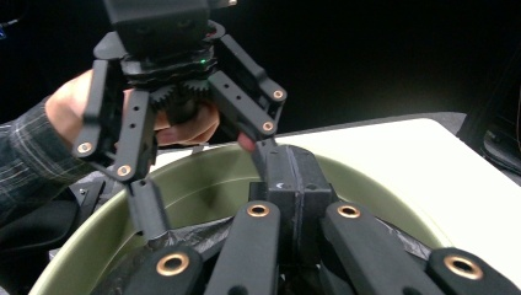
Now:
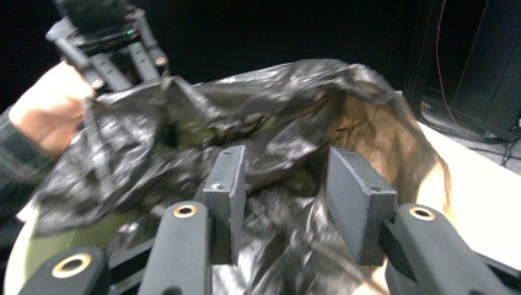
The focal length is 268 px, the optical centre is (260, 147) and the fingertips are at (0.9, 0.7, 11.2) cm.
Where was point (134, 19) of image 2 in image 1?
[212, 40]
